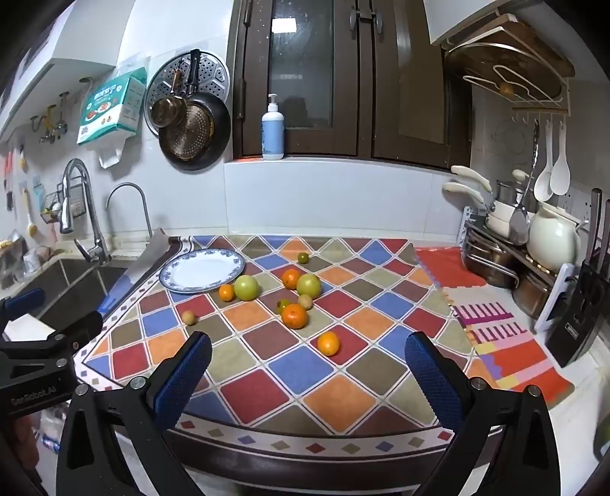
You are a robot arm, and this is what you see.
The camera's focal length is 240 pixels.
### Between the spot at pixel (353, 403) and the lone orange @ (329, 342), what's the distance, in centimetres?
9.5 cm.

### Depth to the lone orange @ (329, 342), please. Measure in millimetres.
319 mm.

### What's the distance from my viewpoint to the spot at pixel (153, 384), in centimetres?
6.1 cm.

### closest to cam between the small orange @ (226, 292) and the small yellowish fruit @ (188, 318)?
The small yellowish fruit.

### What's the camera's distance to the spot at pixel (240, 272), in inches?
20.2 in.

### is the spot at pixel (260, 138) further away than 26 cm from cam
Yes.

